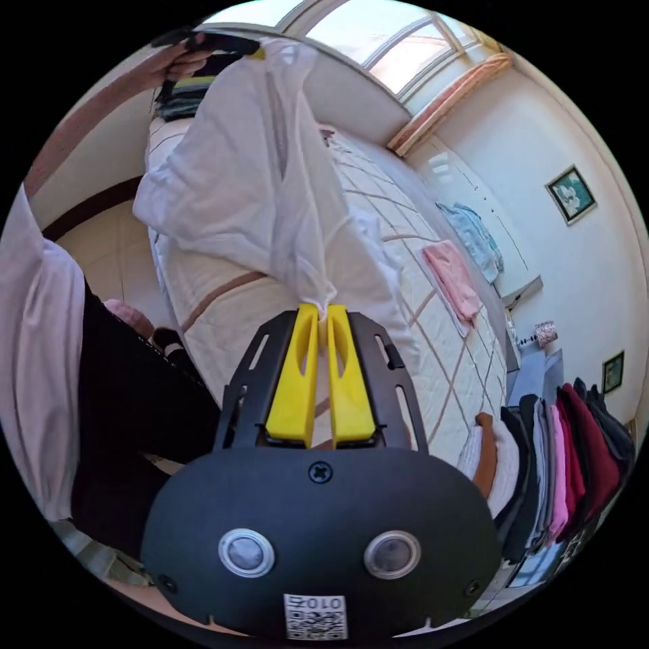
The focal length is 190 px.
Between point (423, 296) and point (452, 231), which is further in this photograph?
point (452, 231)

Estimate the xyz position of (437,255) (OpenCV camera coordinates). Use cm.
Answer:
(33.8, -22.9, 48.5)

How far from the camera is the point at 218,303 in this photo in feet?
0.69

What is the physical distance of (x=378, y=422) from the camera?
0.06 m

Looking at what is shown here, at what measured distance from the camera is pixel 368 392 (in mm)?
74

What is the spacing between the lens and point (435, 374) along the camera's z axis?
13.66 inches

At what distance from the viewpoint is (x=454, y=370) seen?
39.9cm

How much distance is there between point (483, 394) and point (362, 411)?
0.66m

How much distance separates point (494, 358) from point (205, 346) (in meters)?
1.00

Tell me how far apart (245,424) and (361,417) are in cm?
4.3

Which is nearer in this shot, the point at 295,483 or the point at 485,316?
the point at 295,483

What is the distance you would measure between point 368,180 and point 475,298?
1.924ft

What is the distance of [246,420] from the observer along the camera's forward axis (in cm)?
6.2

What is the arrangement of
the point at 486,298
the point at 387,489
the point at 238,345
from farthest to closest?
1. the point at 486,298
2. the point at 238,345
3. the point at 387,489

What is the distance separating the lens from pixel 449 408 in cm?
34.0

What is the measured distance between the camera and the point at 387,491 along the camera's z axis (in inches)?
1.59

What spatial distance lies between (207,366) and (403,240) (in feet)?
1.86

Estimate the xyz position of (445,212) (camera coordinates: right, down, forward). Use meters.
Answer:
(1.023, -1.002, 1.220)

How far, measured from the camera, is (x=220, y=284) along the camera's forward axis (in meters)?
0.21

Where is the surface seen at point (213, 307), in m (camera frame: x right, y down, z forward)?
(-0.138, -0.029, 0.209)

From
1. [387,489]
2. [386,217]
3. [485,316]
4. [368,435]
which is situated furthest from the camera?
[485,316]

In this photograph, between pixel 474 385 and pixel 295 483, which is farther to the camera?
pixel 474 385

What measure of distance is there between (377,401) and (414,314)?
355 millimetres
